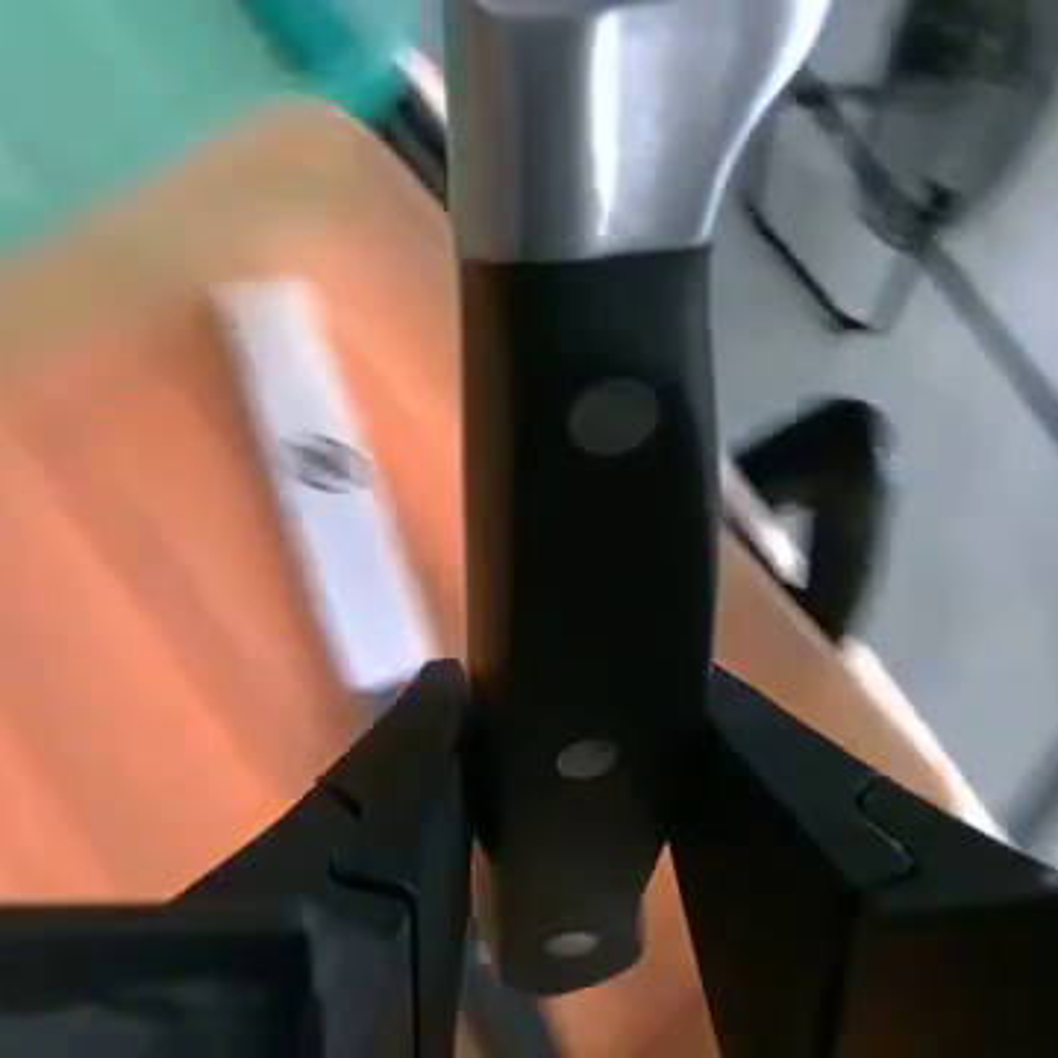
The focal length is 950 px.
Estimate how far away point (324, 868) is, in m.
0.061
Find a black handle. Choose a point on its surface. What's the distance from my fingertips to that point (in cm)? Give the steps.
Where the fingertips would meet: pixel (579, 695), depth ~ 10.9 cm
Black handle: pixel (589, 327), depth ~ 6.4 cm
Forward = object depth - fingertip depth = 6.4 - 10.9 = -4.5 cm
Right of the fingertips ~ -0.4 cm
Down from the fingertips ~ -3.2 cm
Total distance = sqrt(forward**2 + right**2 + down**2) = sqrt((-4.5)**2 + (-0.4)**2 + (-3.2)**2) = 5.5 cm
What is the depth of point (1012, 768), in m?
1.386
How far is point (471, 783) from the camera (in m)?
0.088
